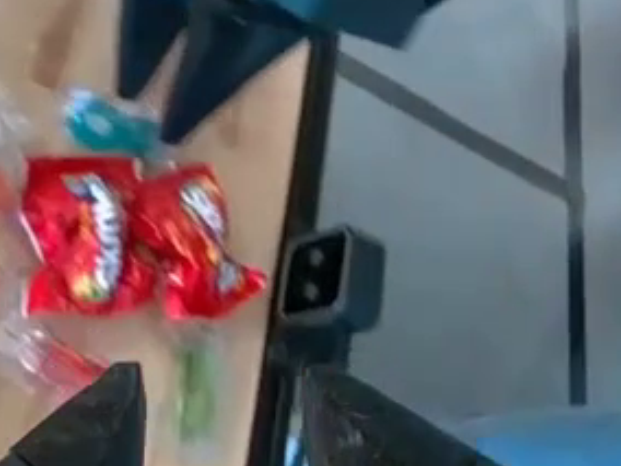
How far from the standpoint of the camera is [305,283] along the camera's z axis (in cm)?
35.8

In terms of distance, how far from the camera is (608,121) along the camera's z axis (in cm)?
250.5

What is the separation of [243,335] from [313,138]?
132mm

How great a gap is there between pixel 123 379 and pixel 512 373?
188.1 centimetres

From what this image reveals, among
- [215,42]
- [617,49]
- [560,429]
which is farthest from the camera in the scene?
[617,49]

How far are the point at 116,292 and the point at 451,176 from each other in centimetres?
168.9

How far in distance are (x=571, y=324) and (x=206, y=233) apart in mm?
1916

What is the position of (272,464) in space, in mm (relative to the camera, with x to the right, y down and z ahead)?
(-20, 115, 349)

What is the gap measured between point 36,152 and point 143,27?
74 millimetres

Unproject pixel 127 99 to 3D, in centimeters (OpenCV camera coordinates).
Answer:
(-8.6, -6.3, 32.8)

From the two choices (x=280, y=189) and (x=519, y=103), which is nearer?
(x=280, y=189)

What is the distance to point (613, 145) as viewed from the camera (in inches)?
97.79

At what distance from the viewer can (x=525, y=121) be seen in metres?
2.214

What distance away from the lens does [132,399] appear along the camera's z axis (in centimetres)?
8.6

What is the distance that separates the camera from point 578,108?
7.931ft

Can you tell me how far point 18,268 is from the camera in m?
0.291

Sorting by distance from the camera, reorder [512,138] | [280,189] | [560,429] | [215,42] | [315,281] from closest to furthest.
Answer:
[215,42] < [315,281] < [280,189] < [560,429] < [512,138]

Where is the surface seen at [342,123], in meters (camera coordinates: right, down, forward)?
(0.063, -0.253, 1.718)

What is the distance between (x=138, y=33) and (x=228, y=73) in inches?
2.21

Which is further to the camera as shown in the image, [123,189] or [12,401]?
[123,189]

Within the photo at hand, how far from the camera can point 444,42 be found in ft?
6.786

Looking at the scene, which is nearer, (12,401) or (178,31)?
(12,401)

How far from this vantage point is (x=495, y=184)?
6.673 feet
